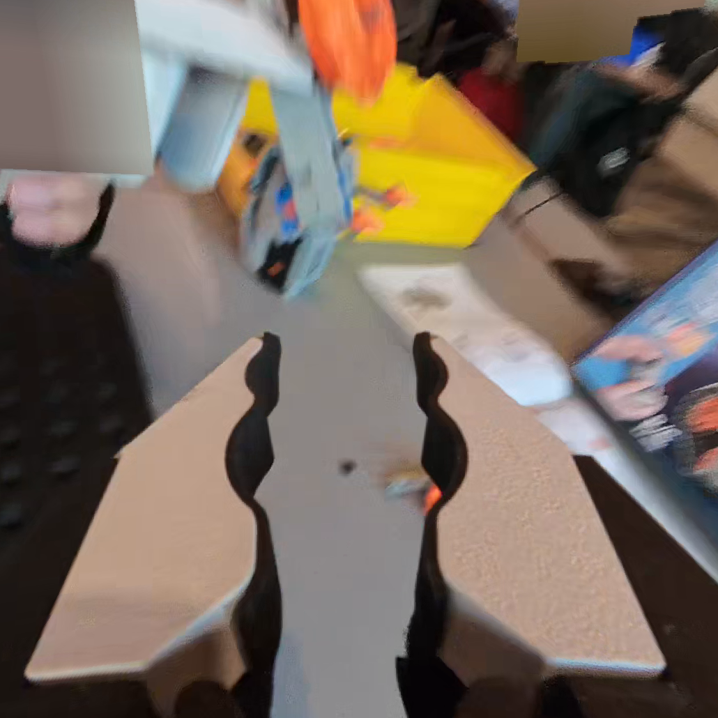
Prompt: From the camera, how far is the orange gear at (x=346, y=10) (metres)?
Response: 0.145 metres.

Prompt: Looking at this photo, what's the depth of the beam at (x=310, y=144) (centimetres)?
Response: 16.9 centimetres.

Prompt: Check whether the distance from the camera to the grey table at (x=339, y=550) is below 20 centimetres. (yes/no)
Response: No.

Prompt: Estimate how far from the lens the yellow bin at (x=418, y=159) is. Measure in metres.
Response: 0.508 metres.

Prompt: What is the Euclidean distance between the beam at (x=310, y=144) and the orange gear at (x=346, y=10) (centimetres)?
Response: 3.6 centimetres.

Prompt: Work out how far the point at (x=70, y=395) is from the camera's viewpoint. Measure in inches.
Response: 11.7 inches.

